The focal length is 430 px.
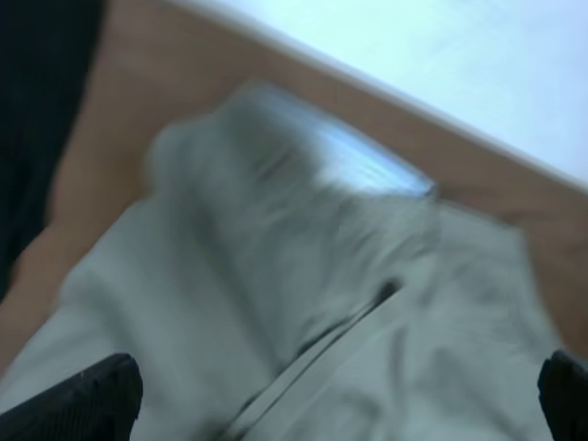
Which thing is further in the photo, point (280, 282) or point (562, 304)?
point (562, 304)

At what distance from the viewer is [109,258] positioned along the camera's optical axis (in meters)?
0.330

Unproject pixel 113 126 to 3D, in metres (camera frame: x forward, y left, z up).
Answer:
(0.388, 0.155, 0.082)

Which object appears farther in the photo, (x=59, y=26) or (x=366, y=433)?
(x=59, y=26)

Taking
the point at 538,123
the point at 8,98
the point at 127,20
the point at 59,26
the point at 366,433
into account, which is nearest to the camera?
the point at 366,433

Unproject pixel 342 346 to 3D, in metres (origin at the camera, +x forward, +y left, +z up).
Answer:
(0.366, -0.043, -0.109)

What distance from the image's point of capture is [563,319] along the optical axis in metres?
0.465

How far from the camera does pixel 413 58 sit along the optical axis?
437 millimetres

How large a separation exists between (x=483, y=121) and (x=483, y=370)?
286 mm

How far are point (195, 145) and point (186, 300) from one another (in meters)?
0.142

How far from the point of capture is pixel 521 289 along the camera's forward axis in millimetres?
459

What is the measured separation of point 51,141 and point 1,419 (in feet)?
1.130

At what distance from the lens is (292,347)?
36.5 centimetres

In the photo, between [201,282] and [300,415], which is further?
[201,282]

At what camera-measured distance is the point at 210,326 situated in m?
0.354

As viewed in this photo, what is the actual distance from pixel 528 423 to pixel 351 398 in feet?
0.649

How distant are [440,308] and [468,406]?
0.307 feet

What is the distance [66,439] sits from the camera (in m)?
0.075

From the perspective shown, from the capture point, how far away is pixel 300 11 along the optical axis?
427mm

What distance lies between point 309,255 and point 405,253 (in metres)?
0.090

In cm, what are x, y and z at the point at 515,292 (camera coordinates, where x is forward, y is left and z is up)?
(45.4, -25.1, -8.2)

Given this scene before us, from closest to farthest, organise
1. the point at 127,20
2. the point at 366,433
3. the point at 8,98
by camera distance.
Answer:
the point at 366,433 → the point at 8,98 → the point at 127,20

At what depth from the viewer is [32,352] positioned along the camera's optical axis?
316mm
